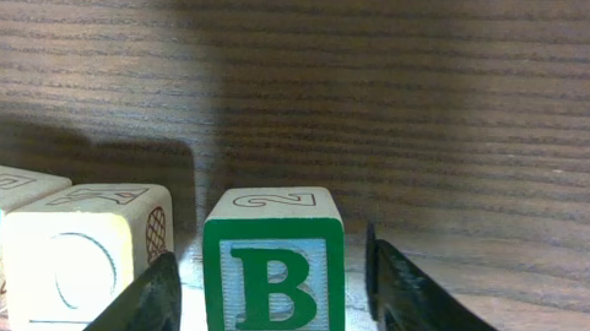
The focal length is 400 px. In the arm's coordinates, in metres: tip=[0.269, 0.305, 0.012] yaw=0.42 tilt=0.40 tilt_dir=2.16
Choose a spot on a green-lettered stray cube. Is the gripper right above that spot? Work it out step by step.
Green-lettered stray cube: pixel (272, 227)
Going straight down, the gripper lands at: (264, 286)
Offset right in the image ≈ 0.002 m
Offset up in the image ≈ 0.017 m
Image right, in the arm's axes = (cos(yaw), sin(yaw)) = (cos(0.42), sin(0.42)) = (0.913, 0.408)
Image up, in the arm's axes = (-sin(yaw), cos(yaw)) = (-0.408, 0.913)
Move = offset right · image right + offset up · image up = 0.002 · (0.913, 0.408) + 0.017 · (-0.408, 0.913) = (-0.005, 0.016) m
Goal = tip + move = (0.269, 0.305) + (-0.005, 0.016) = (0.264, 0.321) m
Length of the move = √((-0.005)² + 0.016²) = 0.017 m
Lined up (within 0.02 m)? 0.017 < 0.02, so yes
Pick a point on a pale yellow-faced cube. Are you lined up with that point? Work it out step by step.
Pale yellow-faced cube: pixel (87, 238)
Going straight down, the gripper lands at: (264, 286)
Offset right in the image ≈ -0.038 m
Offset up in the image ≈ 0.014 m
Image right, in the arm's axes = (cos(yaw), sin(yaw)) = (cos(0.42), sin(0.42)) = (0.913, 0.408)
Image up, in the arm's axes = (-sin(yaw), cos(yaw)) = (-0.408, 0.913)
Move = offset right · image right + offset up · image up = -0.038 · (0.913, 0.408) + 0.014 · (-0.408, 0.913) = (-0.040, -0.003) m
Goal = tip + move = (0.269, 0.305) + (-0.040, -0.003) = (0.229, 0.302) m
Length of the move = √((-0.040)² + (-0.003)²) = 0.040 m
Lined up (within 0.02 m)? 0.040 ≥ 0.02, so no
